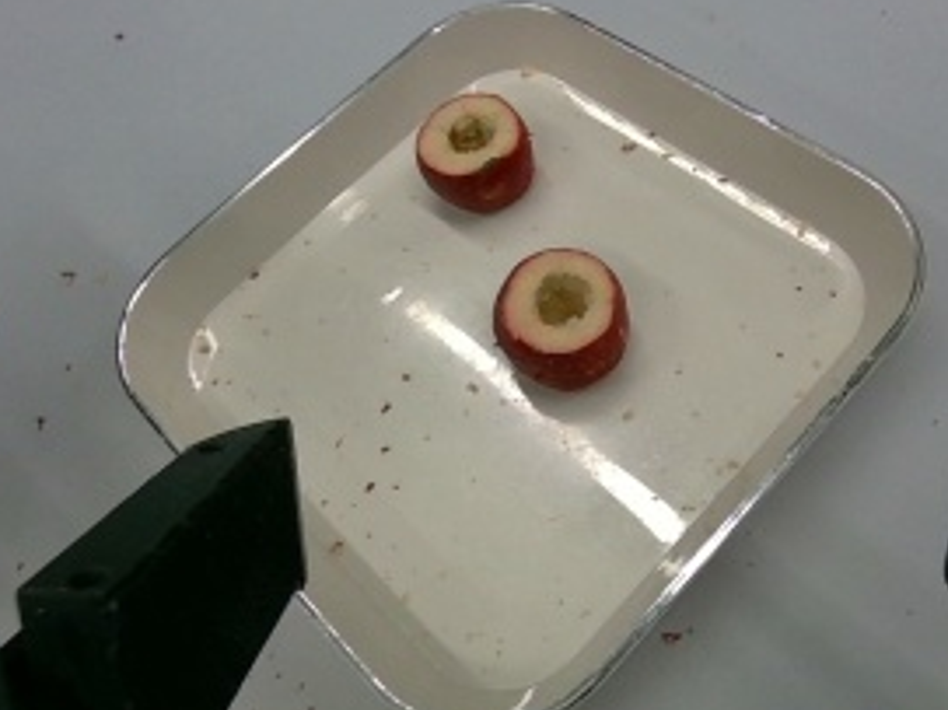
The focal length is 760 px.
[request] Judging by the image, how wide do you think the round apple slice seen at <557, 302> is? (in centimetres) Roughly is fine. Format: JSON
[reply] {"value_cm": 3}
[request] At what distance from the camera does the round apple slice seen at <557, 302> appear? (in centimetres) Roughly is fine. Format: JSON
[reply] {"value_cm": 17}
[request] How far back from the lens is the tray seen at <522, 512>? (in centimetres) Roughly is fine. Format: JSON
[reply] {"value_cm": 17}
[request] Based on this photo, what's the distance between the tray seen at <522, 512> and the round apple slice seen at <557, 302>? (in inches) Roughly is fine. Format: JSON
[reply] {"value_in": 2}
